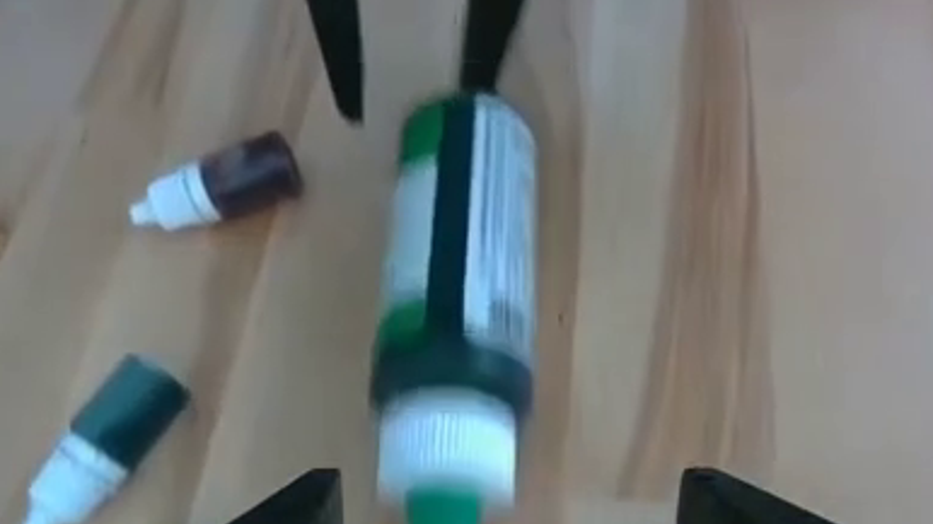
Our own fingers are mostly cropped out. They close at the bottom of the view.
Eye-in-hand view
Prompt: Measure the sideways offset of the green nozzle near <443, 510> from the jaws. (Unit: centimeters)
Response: 1.2 cm left

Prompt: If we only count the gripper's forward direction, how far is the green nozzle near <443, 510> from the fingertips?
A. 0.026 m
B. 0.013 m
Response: A.

